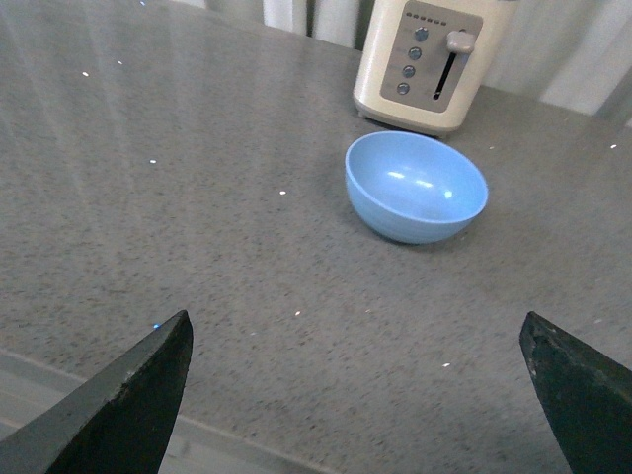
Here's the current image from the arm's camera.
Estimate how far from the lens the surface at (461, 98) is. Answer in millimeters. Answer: 463 millimetres
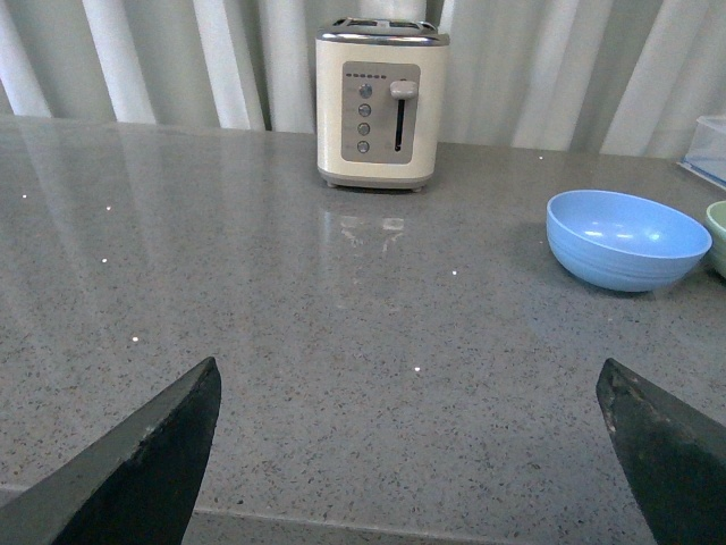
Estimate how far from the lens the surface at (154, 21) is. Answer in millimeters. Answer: 717 millimetres
